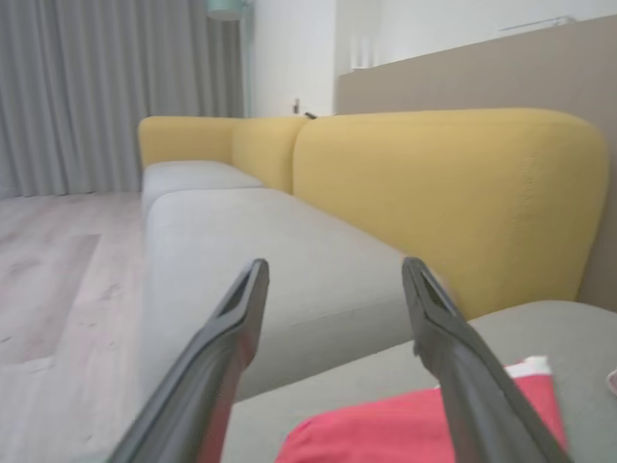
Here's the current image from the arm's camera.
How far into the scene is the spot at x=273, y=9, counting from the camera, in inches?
roughly 92.9 inches
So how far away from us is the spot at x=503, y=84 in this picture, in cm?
roughly 91.0 centimetres
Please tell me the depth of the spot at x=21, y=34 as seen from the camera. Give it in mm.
roughly 2580 millimetres
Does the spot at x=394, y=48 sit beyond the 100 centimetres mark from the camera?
yes
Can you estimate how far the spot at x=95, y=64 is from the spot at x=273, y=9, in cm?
roughly 155.3 centimetres
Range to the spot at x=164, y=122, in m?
roughly 2.561 metres
